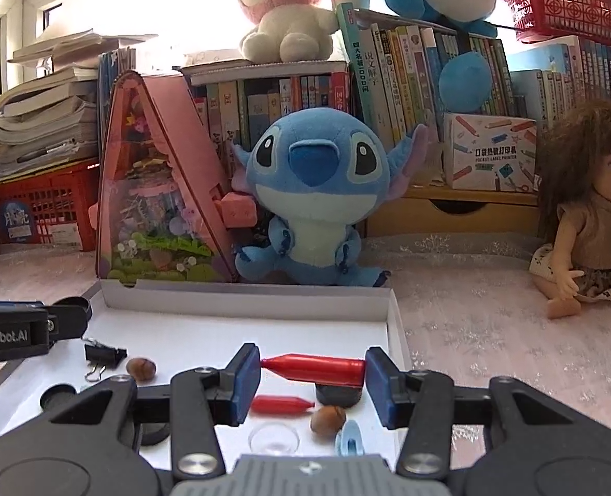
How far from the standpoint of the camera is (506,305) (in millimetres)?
358

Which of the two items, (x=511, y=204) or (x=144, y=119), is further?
(x=511, y=204)

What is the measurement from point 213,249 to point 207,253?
0.01m

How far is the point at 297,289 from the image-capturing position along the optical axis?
0.35 metres

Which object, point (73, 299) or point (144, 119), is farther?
point (144, 119)

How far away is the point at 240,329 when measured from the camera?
339 millimetres

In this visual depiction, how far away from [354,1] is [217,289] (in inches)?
16.71

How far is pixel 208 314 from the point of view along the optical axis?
36.1 centimetres

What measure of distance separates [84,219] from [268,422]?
1.419 ft

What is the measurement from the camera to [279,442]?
0.726 feet

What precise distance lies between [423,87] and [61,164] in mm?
514

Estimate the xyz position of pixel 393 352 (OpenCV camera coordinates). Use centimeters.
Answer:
(6.9, 8.2, 29.0)

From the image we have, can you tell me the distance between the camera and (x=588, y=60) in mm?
386

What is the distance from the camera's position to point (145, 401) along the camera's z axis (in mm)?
83

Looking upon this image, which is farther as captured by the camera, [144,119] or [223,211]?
[223,211]

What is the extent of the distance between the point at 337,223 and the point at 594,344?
287 millimetres

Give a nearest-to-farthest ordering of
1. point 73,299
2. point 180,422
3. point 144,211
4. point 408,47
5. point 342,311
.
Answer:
point 180,422, point 73,299, point 342,311, point 144,211, point 408,47

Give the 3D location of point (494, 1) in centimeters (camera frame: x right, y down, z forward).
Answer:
(28.5, -38.0, 44.9)

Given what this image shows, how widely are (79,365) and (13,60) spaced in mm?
497

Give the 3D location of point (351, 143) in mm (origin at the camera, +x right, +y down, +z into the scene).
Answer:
(44, -100, 360)

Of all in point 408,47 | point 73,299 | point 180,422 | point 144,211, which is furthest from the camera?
point 408,47

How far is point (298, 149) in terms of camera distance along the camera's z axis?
0.35 metres

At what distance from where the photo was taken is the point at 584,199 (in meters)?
0.35
